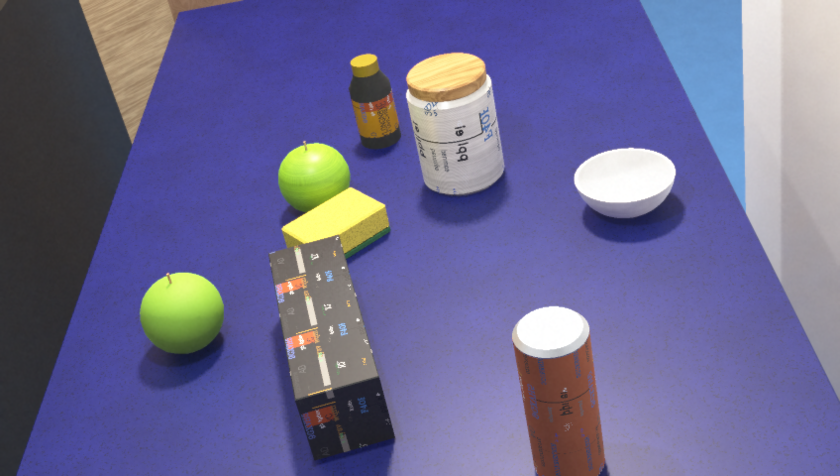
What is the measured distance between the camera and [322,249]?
3.376 feet

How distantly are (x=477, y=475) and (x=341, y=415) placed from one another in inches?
4.55

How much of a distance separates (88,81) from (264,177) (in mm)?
588

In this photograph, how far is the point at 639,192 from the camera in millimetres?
1125

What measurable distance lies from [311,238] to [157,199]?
0.27 m

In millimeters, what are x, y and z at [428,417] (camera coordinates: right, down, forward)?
(7, 146, 922)

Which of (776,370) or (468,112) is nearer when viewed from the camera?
(776,370)

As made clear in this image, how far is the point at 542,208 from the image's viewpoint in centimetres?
114.0

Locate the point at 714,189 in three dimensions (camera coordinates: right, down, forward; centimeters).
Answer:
(28.8, -4.7, 111.3)

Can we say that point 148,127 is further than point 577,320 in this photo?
Yes

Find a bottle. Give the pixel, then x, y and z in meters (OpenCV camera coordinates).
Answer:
(373,103), at (-0.051, -0.149, 1.265)

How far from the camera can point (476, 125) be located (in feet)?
3.74

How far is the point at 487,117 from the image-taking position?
1.15m

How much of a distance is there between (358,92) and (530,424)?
556 millimetres

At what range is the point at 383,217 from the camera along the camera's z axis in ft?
3.74

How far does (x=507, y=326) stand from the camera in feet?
3.28

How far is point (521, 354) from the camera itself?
772mm

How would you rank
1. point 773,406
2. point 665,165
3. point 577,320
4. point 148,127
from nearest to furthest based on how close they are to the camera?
point 577,320, point 773,406, point 665,165, point 148,127

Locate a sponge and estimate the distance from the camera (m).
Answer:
(343, 219), 1.127 m
